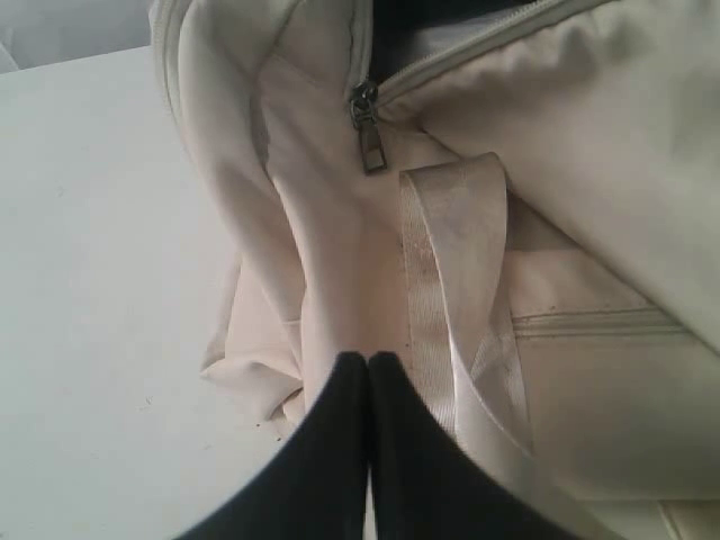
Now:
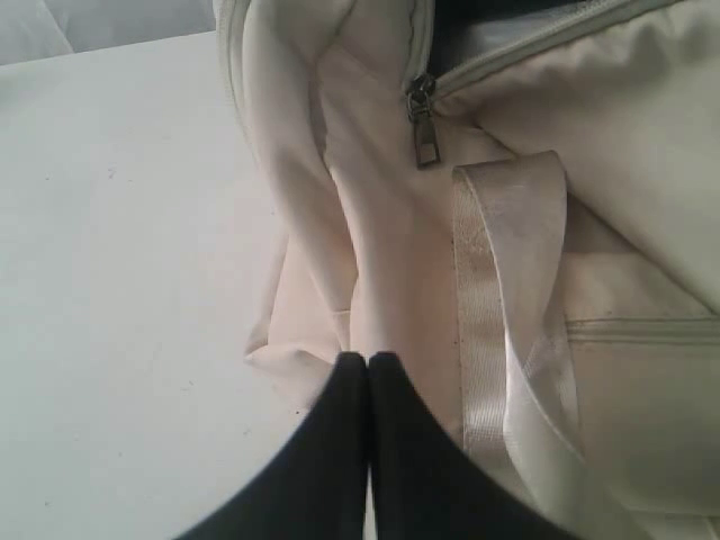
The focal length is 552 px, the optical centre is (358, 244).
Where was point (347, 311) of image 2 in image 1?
[297, 320]
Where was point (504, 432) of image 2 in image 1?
[455, 431]
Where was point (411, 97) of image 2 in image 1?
[354, 104]
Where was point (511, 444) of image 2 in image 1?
[462, 443]
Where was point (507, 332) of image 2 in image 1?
[451, 332]
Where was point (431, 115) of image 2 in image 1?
[375, 121]
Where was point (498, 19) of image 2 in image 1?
[443, 25]
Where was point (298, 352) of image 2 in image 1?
[253, 365]
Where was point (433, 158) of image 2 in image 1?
[380, 163]
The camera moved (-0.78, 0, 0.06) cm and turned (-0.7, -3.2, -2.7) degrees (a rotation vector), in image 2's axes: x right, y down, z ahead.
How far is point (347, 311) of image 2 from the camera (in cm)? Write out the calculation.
Same point in image 1: (297, 320)
Lens distortion: small
Corrected for the turn = (297, 320) rotated by (0.7, 3.2, 2.7) degrees = (325, 311)
Parallax in x = 325 - 347 = -22 px
Pixels from centre = 325 - 358 = -33 px
Depth = (focal length * move right - pixels from centre * move ahead) / parallax = (552 * (-0.78) - (-33) * 0.06) / (-22) = (-430.56 - (-1.98)) / (-22) = -428.58 / (-22) = 19.5 cm
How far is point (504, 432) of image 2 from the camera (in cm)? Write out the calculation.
Same point in image 1: (455, 431)
Lens distortion: small
Corrected for the turn = (455, 431) rotated by (0.7, 3.2, 2.7) degrees = (478, 431)
Parallax in x = 478 - 504 = -26 px
Pixels from centre = 478 - 358 = 120 px
Depth = (focal length * move right - pixels from centre * move ahead) / parallax = (552 * (-0.78) - 120 * 0.06) / (-26) = (-430.56 - 7.2) / (-26) = -437.76 / (-26) = 16.8 cm
